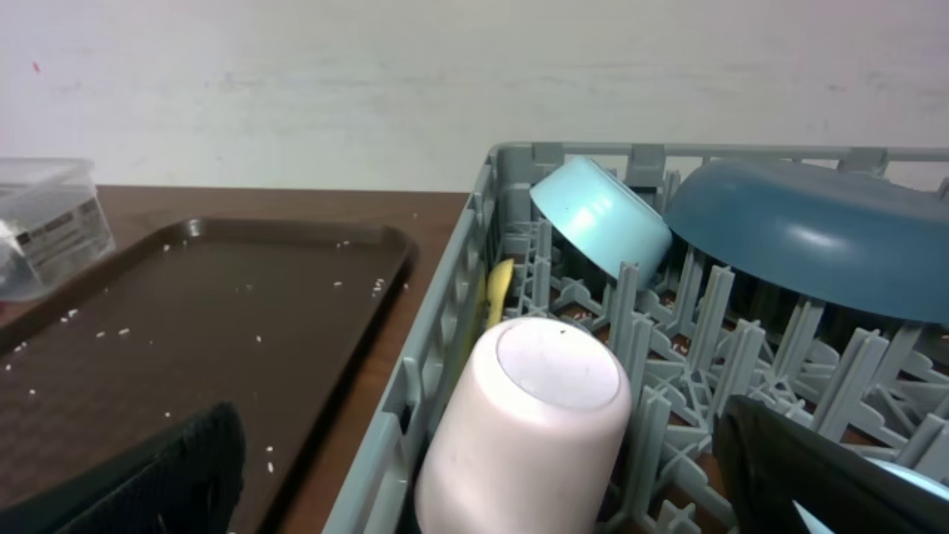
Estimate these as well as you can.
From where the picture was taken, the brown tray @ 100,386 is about 0.344 meters away.
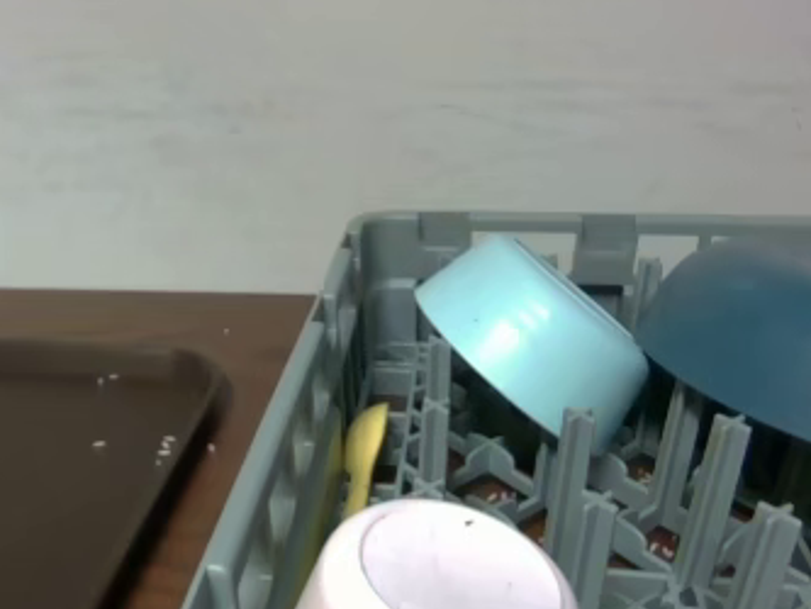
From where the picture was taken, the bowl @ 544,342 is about 0.331 meters away.
